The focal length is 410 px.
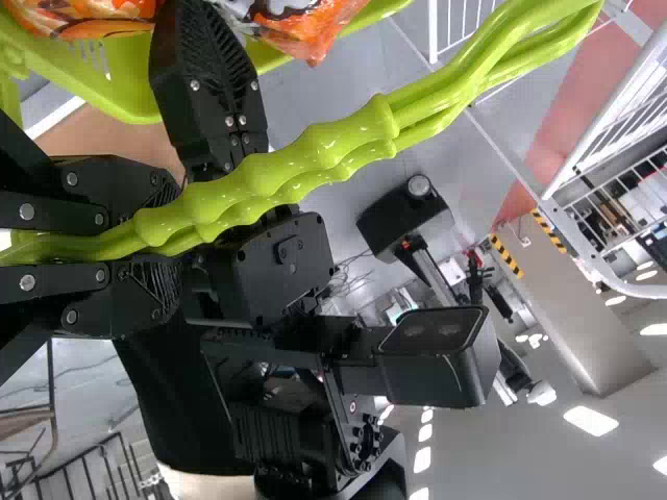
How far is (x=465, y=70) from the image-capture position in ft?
0.384

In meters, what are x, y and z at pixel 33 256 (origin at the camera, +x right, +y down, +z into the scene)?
(-0.095, 0.003, 0.128)

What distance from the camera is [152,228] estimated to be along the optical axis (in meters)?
0.132

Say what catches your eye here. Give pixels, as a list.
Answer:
- green handle (301, 163)

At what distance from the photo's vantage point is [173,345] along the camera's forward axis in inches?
28.81

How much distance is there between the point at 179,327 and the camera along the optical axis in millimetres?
735

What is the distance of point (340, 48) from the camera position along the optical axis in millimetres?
1481

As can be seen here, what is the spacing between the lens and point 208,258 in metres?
0.194

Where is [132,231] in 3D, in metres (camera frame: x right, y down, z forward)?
(-0.067, -0.005, 0.136)

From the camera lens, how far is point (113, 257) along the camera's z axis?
13.9 centimetres

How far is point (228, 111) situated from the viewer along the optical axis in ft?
0.673
